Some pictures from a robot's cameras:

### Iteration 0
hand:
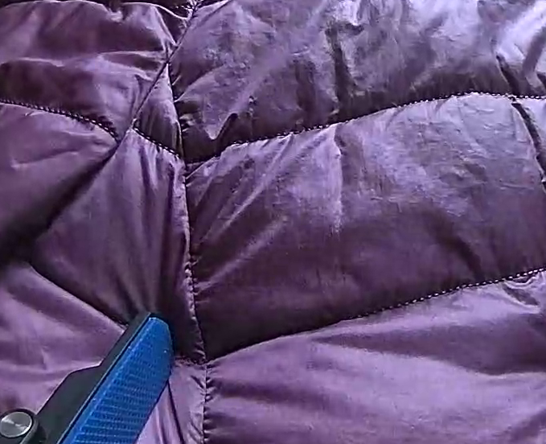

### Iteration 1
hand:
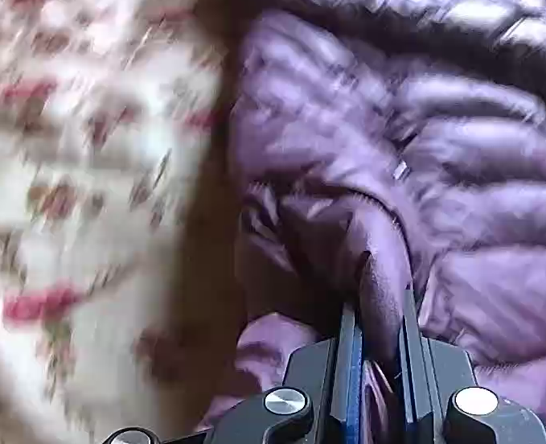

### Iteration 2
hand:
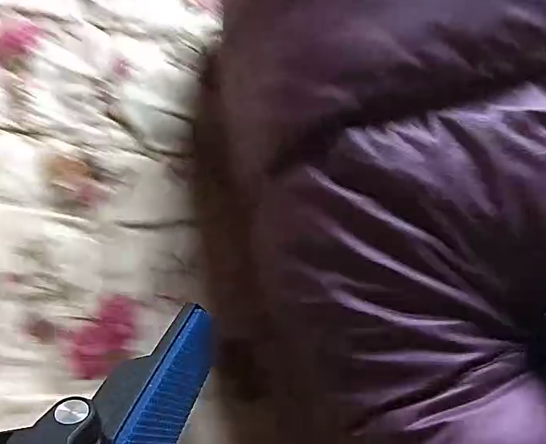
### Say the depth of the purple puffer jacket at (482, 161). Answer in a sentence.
It's about 10 cm away.

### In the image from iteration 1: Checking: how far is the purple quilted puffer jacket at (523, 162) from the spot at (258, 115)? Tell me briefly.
16 cm or so.

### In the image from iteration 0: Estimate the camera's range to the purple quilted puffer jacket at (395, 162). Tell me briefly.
12 cm.

